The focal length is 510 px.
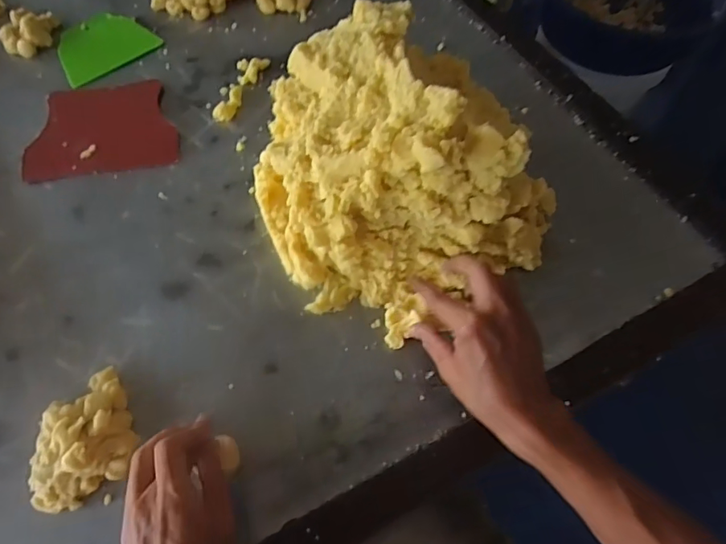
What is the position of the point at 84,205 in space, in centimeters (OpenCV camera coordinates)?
(-30.1, -7.2, 54.7)

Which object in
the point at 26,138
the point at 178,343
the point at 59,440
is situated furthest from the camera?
the point at 26,138

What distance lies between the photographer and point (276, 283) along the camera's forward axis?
0.509m

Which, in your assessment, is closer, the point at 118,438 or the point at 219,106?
the point at 118,438

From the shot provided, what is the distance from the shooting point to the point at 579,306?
513 mm

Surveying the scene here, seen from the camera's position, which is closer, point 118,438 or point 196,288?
point 118,438

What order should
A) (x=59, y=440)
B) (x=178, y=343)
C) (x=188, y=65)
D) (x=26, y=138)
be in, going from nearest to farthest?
1. (x=59, y=440)
2. (x=178, y=343)
3. (x=26, y=138)
4. (x=188, y=65)

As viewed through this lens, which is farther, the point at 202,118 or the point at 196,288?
the point at 202,118

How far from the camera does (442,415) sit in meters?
0.447

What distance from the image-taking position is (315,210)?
464 millimetres

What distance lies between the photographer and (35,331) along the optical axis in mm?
483

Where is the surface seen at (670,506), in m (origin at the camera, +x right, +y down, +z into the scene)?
(0.210, 0.161, 0.351)

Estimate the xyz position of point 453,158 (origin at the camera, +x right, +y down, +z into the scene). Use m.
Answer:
(0.069, -0.087, 0.399)

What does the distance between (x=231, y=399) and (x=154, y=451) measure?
3.57 inches

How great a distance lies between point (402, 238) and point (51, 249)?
361mm

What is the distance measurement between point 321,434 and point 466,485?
18.9 centimetres

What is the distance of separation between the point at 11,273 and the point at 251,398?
0.287 metres

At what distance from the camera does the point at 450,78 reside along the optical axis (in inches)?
20.28

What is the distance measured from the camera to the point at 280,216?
0.511 metres

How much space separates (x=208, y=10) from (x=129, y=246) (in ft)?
1.219

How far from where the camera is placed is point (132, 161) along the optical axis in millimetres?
578

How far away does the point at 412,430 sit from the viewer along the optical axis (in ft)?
1.448

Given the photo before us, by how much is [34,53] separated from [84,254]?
0.332m
